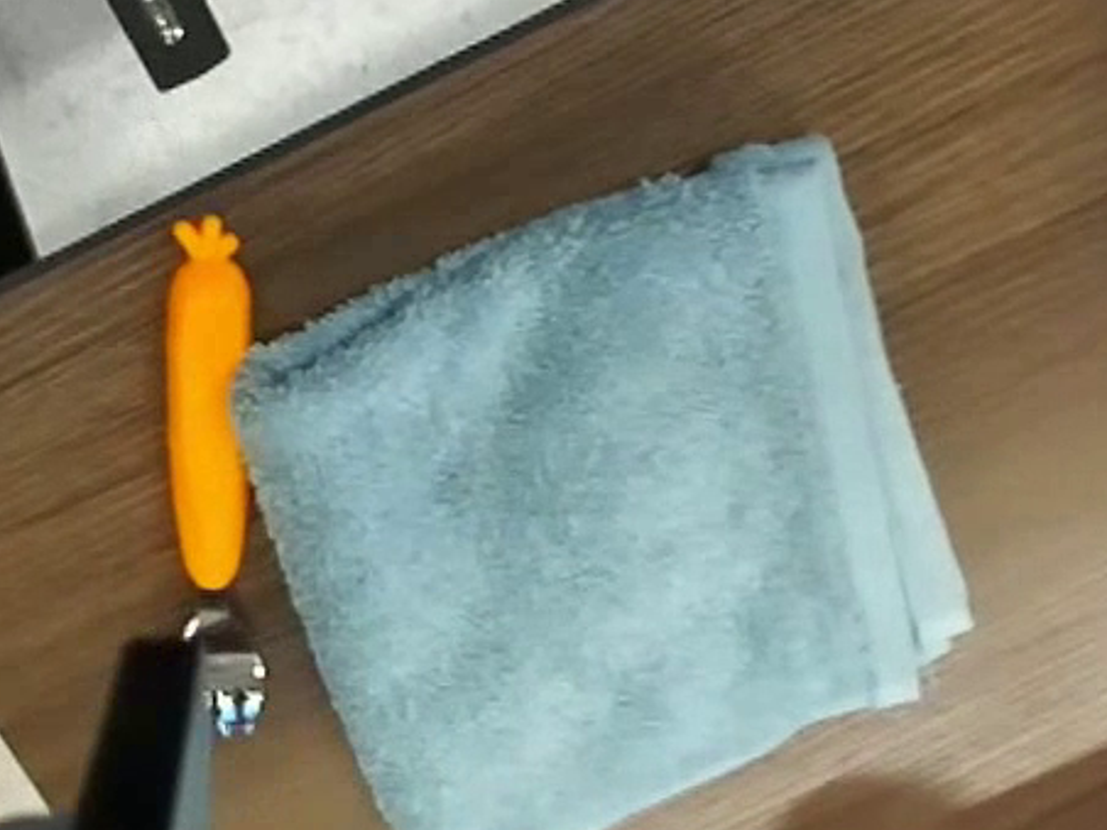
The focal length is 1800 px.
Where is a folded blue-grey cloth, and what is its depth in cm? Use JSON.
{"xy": [586, 517], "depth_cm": 45.4}
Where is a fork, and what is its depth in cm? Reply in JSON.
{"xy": [209, 419], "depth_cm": 43.8}
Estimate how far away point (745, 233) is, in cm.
41.8
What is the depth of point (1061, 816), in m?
0.574
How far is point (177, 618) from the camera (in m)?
0.486
